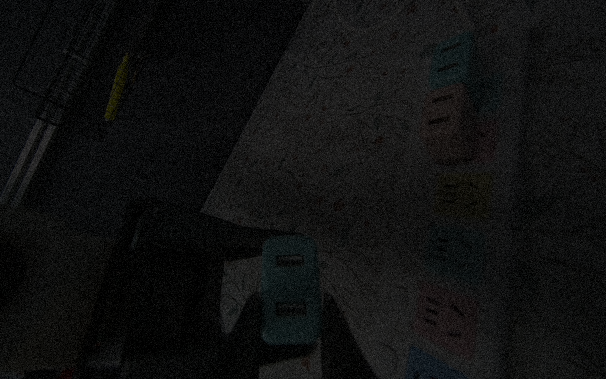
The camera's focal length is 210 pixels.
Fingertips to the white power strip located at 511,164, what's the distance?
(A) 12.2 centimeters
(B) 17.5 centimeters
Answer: (B) 17.5 centimeters
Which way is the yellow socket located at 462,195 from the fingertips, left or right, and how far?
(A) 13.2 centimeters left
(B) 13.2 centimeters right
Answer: (B) 13.2 centimeters right
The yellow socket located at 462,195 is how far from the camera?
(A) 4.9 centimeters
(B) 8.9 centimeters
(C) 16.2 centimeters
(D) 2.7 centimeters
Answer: (C) 16.2 centimeters
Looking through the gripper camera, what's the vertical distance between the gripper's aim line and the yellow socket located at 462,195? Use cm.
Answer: 0.8 centimeters up
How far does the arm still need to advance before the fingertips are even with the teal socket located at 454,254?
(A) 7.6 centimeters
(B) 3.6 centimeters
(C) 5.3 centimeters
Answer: (C) 5.3 centimeters
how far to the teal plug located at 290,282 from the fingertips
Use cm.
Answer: 1.3 centimeters
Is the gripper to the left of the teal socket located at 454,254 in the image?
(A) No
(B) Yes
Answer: (B) Yes
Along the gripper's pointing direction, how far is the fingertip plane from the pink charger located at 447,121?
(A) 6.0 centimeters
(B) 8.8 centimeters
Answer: (B) 8.8 centimeters
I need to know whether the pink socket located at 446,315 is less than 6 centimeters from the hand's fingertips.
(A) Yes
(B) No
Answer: (B) No
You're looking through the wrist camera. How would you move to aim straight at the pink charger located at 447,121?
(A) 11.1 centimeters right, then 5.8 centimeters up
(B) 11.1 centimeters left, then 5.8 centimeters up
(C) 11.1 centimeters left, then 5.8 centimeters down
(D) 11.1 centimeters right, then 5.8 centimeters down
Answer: (A) 11.1 centimeters right, then 5.8 centimeters up
